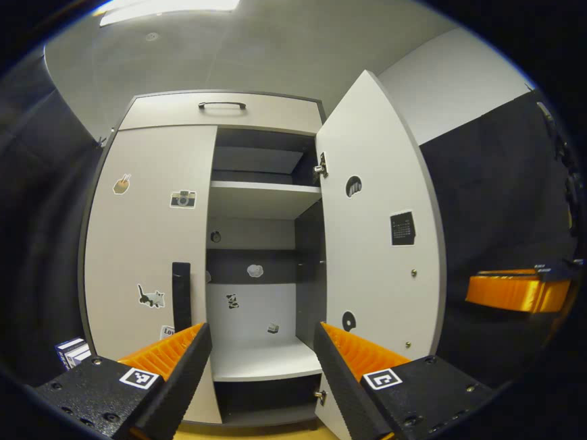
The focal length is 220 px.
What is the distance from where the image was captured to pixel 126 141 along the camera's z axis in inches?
13.54

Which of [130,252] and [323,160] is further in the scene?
[323,160]

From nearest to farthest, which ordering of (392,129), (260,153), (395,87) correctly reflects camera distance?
(392,129) < (260,153) < (395,87)

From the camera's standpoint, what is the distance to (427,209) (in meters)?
0.181

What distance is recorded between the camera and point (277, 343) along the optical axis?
56.0 cm

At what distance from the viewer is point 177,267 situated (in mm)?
289

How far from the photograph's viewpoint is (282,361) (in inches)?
16.39

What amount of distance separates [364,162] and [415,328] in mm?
248

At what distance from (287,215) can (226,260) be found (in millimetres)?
248

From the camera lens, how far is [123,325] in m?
0.251

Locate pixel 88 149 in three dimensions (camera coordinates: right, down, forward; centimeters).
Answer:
(-96.4, -41.7, 62.9)

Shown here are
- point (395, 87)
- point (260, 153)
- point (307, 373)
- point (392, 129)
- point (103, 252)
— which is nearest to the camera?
point (392, 129)

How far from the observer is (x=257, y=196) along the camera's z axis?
47.7cm

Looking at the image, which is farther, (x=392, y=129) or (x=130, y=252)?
(x=130, y=252)

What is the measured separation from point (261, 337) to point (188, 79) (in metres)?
2.060

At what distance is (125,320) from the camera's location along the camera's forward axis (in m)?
0.256

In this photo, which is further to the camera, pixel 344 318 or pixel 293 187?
pixel 293 187

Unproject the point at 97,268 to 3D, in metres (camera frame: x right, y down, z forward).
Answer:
(-0.352, 0.097, 0.262)

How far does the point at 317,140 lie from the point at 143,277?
0.482 metres

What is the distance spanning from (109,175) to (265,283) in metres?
0.558

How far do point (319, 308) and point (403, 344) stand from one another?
0.305m

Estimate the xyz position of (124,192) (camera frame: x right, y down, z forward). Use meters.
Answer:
(-0.319, -0.065, 0.318)

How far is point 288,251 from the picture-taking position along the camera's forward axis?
2.289 ft
